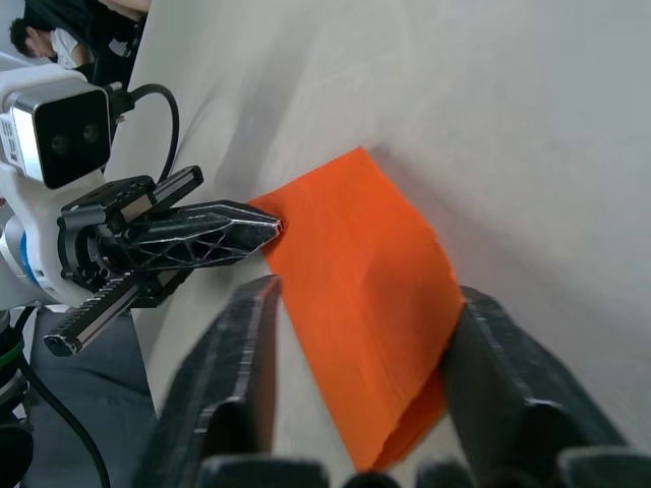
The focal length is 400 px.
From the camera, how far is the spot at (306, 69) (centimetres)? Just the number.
18.8
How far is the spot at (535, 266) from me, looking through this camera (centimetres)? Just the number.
9.1
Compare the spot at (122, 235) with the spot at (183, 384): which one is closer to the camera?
spot at (183, 384)
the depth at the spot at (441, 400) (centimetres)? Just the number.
8.8
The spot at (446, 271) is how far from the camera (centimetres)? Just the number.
9.1
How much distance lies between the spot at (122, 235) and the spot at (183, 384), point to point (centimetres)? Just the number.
13.5
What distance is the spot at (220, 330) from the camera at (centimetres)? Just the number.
7.5
